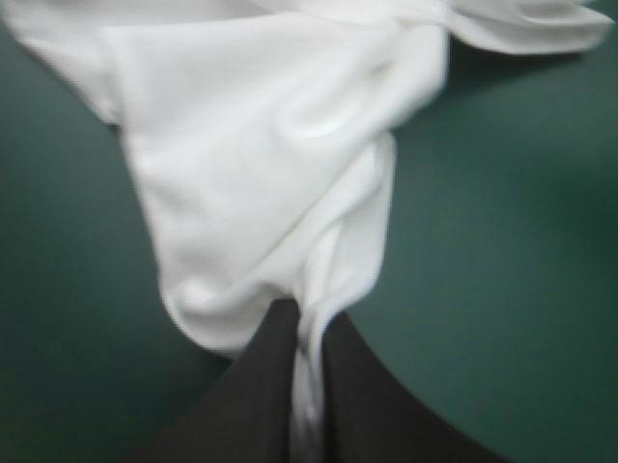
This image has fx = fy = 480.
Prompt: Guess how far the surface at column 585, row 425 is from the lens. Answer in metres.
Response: Roughly 0.167 metres from the viewpoint.

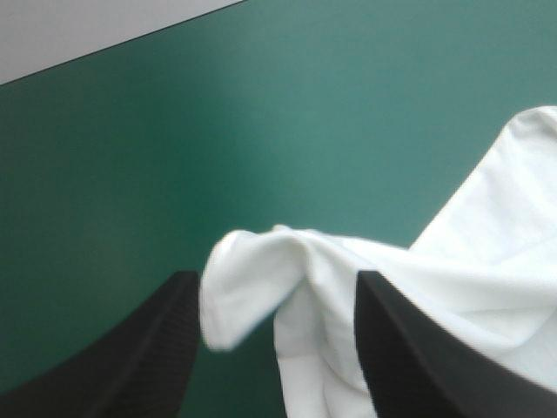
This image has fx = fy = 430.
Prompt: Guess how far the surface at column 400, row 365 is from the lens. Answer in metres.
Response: Roughly 0.083 metres from the viewpoint.

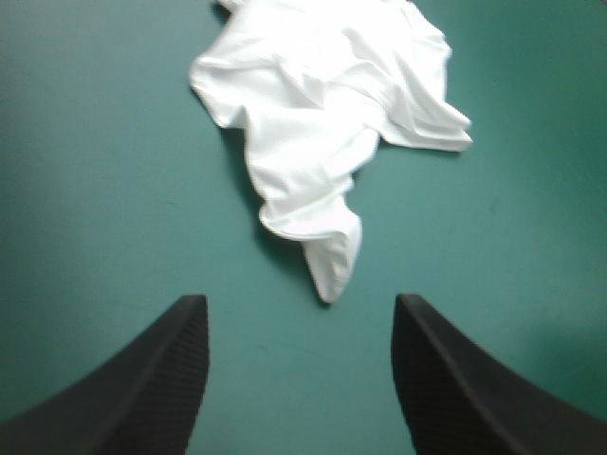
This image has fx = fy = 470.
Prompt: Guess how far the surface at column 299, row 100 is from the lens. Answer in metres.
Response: Roughly 0.394 metres from the viewpoint.

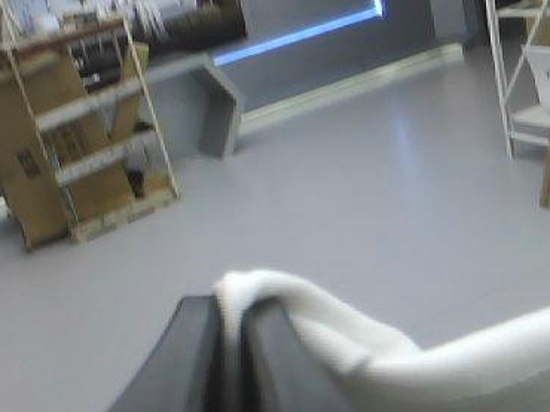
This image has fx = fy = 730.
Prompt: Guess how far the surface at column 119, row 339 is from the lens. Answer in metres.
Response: Roughly 3.042 metres from the viewpoint.

